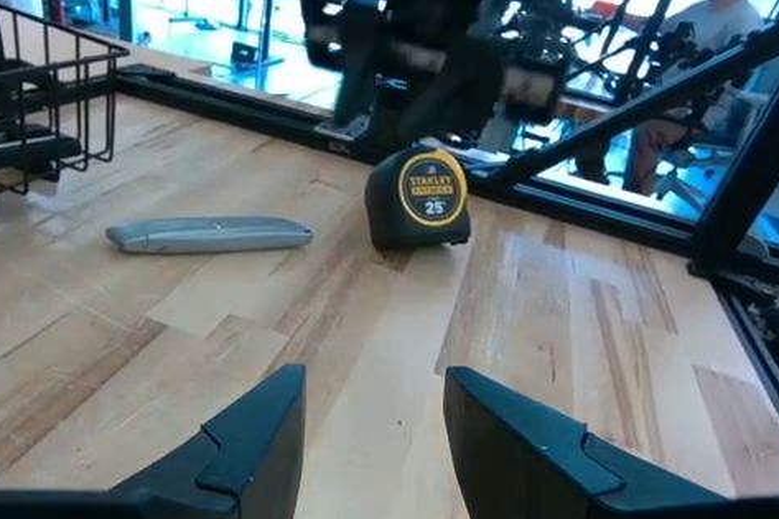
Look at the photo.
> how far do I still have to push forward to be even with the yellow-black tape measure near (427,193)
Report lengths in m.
Around 0.338 meters forward.
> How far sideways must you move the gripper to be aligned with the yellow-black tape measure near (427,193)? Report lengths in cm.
It's 7.0 centimeters to the right.
